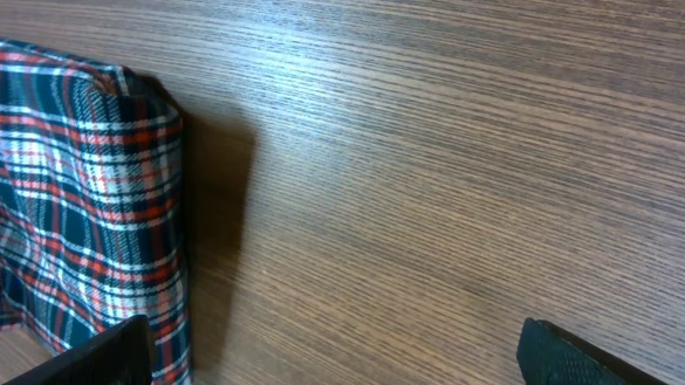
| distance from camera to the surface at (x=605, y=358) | 7.1 centimeters |
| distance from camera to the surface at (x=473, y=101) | 16.9 centimeters |
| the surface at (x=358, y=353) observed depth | 20.5 centimeters |
